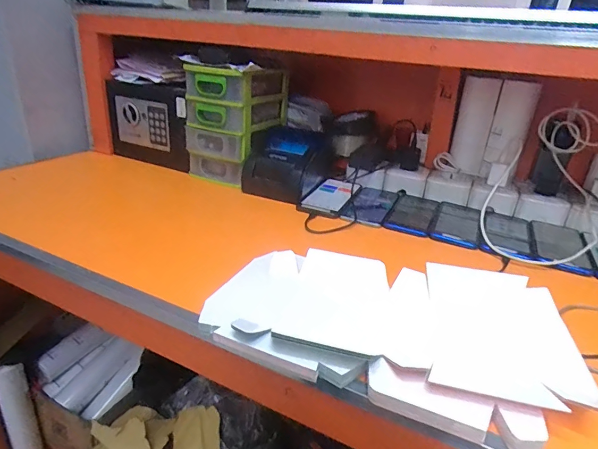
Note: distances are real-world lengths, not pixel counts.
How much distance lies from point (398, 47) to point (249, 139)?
13.11 inches

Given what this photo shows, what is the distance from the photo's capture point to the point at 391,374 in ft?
1.171

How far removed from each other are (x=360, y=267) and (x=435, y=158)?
1.571 ft

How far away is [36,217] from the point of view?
101.8 centimetres

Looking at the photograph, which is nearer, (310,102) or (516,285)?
(516,285)

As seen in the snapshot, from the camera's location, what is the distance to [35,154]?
3.656 feet

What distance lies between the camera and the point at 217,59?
2.528 ft

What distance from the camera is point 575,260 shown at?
597mm

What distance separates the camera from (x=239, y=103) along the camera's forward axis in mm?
766

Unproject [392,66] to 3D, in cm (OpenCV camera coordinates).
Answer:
(21.3, -36.0, 93.0)

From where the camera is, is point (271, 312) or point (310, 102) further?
point (310, 102)

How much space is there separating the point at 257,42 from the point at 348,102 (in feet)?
1.150

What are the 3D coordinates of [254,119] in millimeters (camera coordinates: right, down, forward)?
(-89, -211, 820)

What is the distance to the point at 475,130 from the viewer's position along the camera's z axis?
0.839 m

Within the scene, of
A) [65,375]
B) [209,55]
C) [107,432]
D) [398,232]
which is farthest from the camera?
[65,375]

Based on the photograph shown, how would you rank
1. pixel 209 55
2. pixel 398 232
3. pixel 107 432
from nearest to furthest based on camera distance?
1. pixel 398 232
2. pixel 209 55
3. pixel 107 432

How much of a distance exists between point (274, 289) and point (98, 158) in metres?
0.691

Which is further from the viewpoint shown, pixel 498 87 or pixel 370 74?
pixel 370 74

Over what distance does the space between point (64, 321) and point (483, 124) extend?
106.7cm

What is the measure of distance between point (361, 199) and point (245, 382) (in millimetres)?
419

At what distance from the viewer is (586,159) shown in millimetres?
791

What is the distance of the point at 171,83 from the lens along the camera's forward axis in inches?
36.09

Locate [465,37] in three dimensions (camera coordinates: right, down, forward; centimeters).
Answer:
(23.7, -26.6, 58.0)
